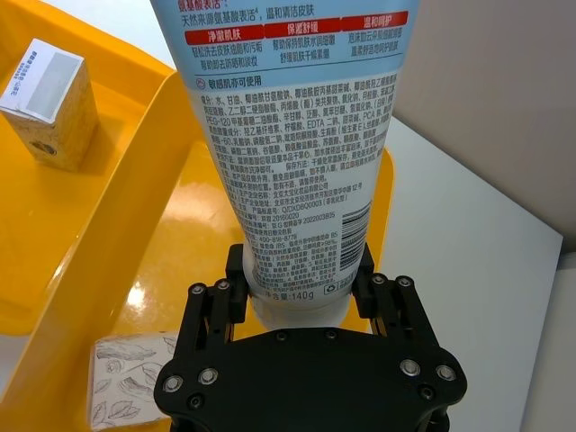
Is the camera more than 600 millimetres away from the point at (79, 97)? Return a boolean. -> False
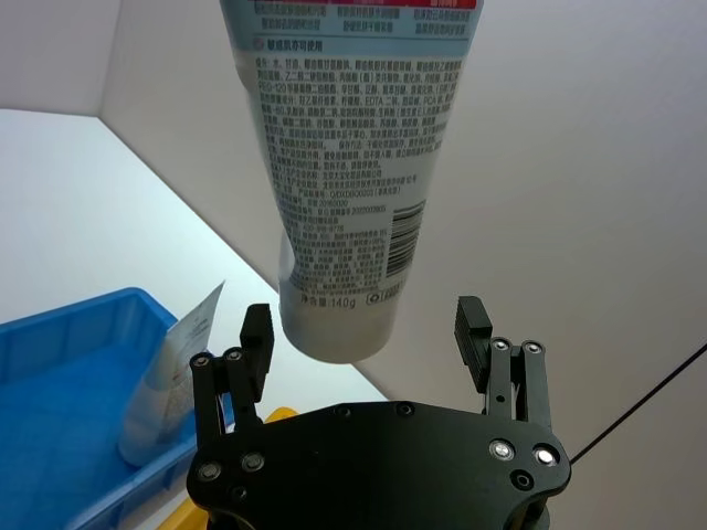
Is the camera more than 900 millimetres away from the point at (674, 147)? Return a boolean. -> False
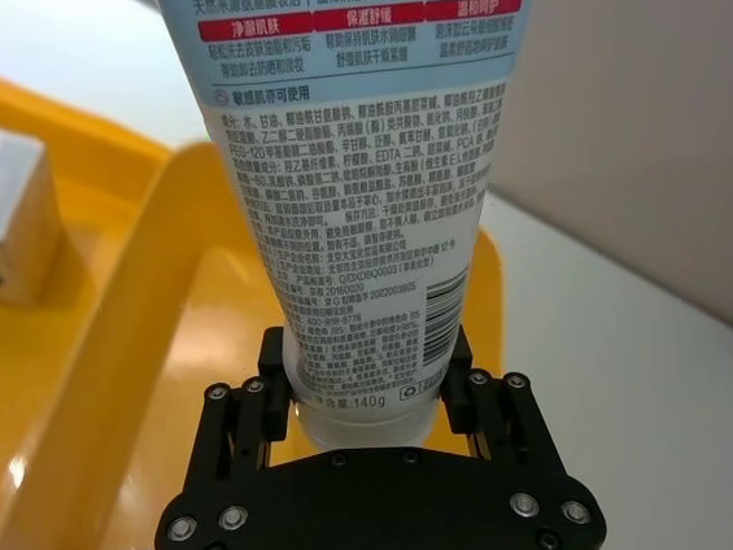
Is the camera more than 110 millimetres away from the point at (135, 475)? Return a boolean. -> True
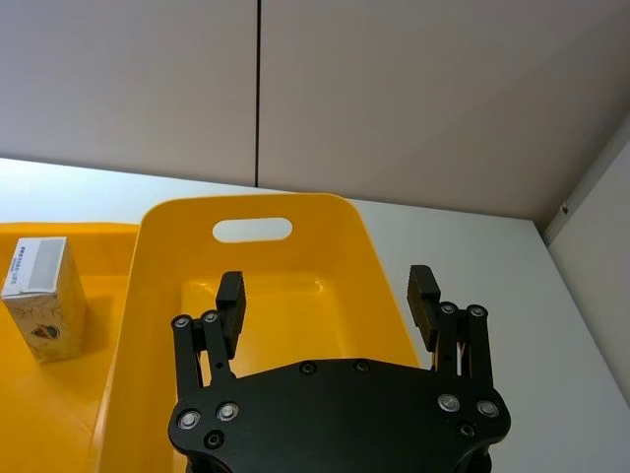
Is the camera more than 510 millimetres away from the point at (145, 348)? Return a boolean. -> False
